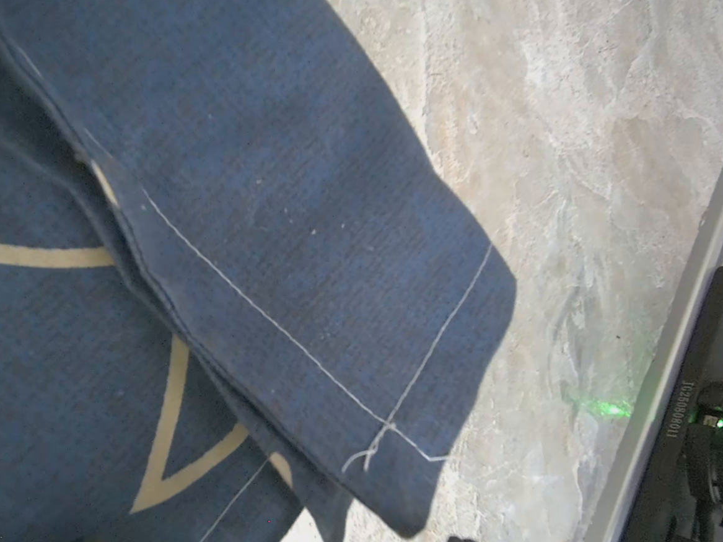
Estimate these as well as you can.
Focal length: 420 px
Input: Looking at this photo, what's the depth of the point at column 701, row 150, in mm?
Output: 312 millimetres from the camera.
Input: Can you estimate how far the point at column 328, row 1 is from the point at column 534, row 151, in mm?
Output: About 113 millimetres apart.
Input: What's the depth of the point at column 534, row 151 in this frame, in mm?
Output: It's roughly 204 millimetres from the lens.
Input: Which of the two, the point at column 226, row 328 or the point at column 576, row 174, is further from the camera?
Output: Looks like the point at column 576, row 174.
